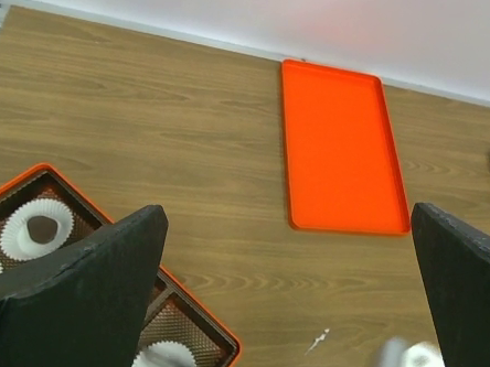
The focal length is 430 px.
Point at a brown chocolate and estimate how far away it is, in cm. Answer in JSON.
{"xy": [41, 227], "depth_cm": 49.4}
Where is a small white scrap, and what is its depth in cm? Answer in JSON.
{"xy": [326, 332], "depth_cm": 56.7}
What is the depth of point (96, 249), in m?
0.100
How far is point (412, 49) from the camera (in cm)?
79.5
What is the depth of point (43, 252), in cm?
48.2
